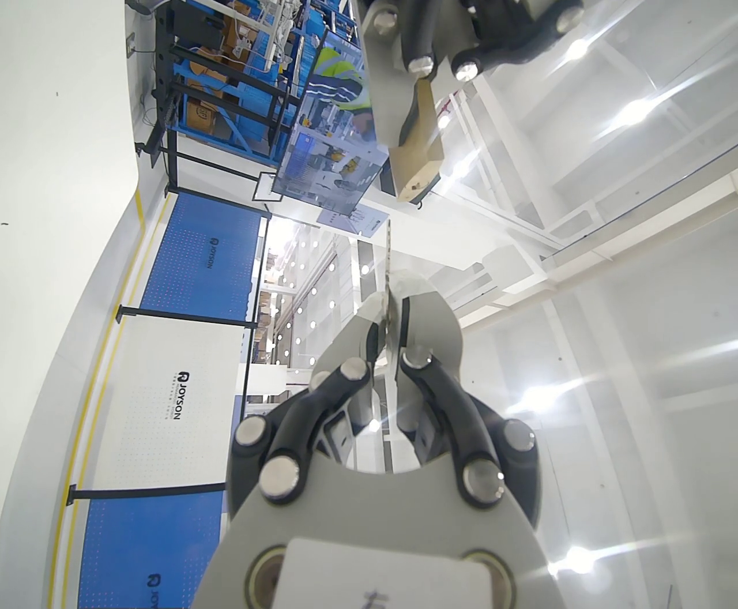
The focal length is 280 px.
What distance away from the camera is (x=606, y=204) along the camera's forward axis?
3502mm

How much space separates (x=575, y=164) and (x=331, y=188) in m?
3.390

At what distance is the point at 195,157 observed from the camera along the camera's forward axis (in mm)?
2333

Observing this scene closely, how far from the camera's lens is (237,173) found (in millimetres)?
2632

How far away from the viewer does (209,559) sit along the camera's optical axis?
6.185ft

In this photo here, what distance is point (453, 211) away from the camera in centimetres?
339.4

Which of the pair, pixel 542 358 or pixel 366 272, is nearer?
pixel 542 358

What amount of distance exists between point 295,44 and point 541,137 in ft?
11.226

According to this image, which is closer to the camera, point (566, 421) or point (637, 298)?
point (637, 298)

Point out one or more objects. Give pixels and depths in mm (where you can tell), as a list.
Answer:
- key [388, 255]
- brass lock [415, 165]: 118 mm

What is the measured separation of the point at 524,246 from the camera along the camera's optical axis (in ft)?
12.819

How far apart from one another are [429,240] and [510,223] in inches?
45.73

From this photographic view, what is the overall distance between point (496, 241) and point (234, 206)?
3.356 m

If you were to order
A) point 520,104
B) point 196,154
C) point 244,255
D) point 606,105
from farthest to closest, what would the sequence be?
point 520,104 > point 606,105 > point 244,255 > point 196,154

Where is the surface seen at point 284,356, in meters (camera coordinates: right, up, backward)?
(-2.510, -1.789, -7.556)

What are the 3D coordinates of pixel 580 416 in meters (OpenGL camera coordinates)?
(2.827, -1.729, -3.718)

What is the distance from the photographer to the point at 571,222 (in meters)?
3.895

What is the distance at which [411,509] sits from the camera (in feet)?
0.186
